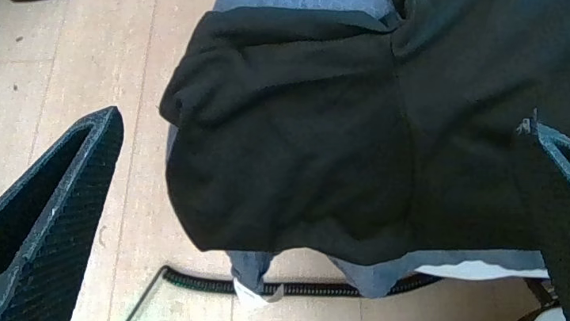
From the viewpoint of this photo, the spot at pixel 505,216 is 358 millimetres away.
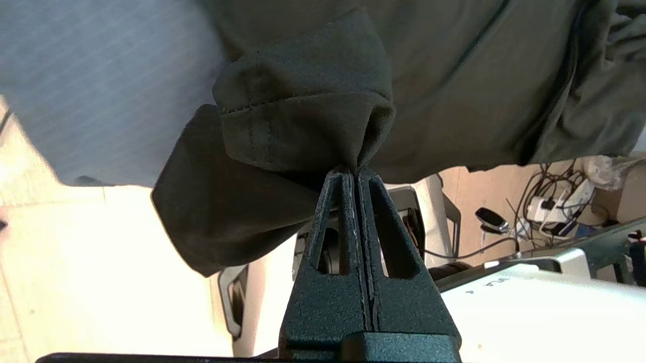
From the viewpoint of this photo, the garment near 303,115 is 124 millimetres away.
